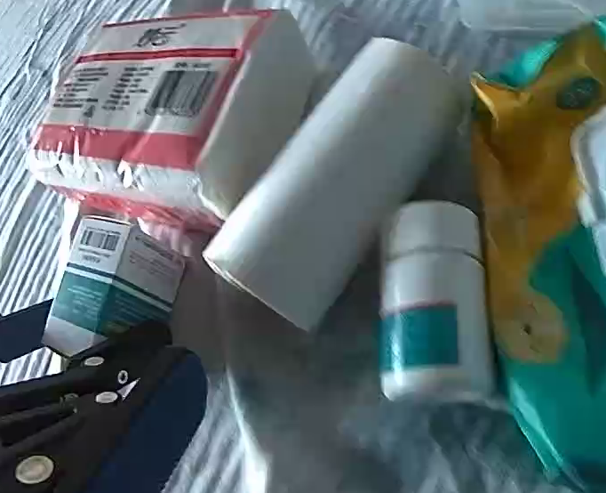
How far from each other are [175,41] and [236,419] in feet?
0.51

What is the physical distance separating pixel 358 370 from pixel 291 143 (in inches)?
3.18

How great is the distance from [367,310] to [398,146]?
5.9 centimetres

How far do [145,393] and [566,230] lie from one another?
0.438 feet

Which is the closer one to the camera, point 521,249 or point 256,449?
point 521,249

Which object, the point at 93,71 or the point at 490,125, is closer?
the point at 490,125

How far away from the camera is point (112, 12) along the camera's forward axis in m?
0.36

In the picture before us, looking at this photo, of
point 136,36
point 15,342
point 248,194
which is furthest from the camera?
point 136,36

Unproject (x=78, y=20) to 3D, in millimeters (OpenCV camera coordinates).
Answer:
(-187, -170, 383)

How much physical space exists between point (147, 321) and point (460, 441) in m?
0.13

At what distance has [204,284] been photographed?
22.8 centimetres

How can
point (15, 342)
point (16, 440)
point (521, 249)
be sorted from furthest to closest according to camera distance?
point (15, 342)
point (521, 249)
point (16, 440)

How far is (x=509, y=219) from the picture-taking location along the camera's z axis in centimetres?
16.8

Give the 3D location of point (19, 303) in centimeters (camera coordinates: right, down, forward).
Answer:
(-16.3, 3.5, 28.1)

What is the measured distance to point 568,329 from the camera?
145 mm

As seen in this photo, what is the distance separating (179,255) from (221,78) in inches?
3.00

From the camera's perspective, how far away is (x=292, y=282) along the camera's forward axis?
0.17 m

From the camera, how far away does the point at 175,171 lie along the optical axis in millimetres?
191

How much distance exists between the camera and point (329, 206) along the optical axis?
0.569 ft

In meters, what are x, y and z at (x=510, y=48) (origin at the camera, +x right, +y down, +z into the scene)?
(0.087, -0.085, 0.212)

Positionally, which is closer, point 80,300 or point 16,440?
point 16,440

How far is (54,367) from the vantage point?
24.7 cm

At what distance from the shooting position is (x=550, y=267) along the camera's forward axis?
0.516 feet
